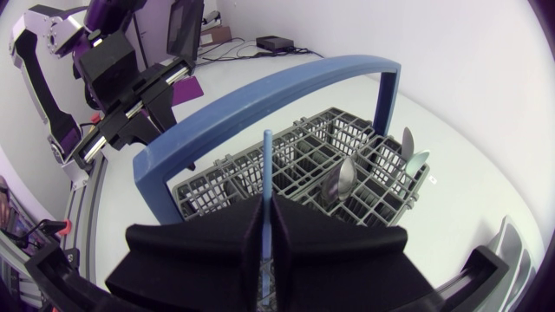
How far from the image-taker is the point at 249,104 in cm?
7.5

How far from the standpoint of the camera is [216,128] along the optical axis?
0.236 ft

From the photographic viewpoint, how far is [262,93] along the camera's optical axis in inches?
3.10

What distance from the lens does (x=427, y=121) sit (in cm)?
41.0

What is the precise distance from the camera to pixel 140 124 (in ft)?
0.485

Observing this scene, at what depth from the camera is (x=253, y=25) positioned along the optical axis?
1363 millimetres

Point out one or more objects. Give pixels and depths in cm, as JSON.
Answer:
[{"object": "thin blue utensil", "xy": [267, 165], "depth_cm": 10.1}]

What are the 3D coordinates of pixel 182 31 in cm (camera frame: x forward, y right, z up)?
(83.5, -45.5, 60.1)

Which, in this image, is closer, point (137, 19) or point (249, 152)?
point (249, 152)

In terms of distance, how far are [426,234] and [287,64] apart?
0.752 m

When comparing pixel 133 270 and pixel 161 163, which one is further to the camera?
pixel 161 163

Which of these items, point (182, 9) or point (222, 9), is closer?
point (182, 9)

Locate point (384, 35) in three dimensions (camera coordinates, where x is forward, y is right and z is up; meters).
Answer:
(0.502, 0.385, 0.369)

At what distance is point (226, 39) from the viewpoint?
6.476 feet

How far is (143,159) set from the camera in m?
0.068

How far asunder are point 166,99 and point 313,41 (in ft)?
2.922

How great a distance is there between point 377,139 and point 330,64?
133 millimetres

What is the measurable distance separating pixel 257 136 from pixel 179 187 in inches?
10.32
